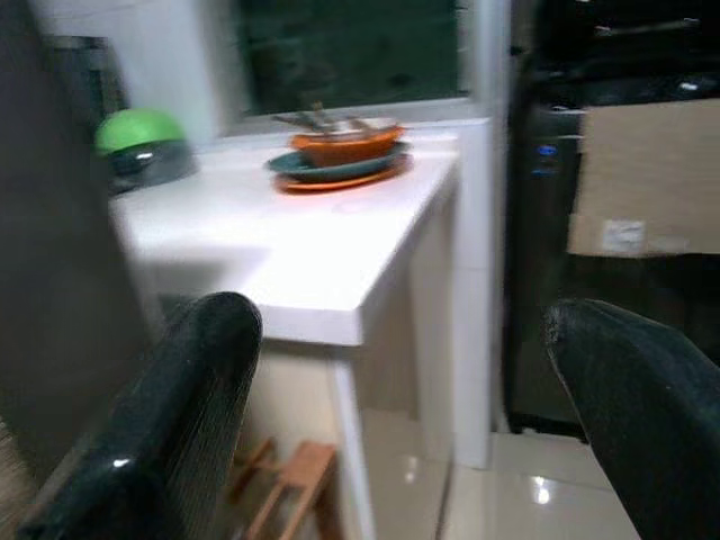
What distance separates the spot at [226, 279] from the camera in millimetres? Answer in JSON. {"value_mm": 420}
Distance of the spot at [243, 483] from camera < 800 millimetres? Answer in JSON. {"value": true}
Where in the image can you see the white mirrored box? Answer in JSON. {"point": null}
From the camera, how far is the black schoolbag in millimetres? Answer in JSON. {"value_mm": null}
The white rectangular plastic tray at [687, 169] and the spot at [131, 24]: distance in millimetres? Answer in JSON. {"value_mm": null}
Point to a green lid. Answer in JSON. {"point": [142, 129]}
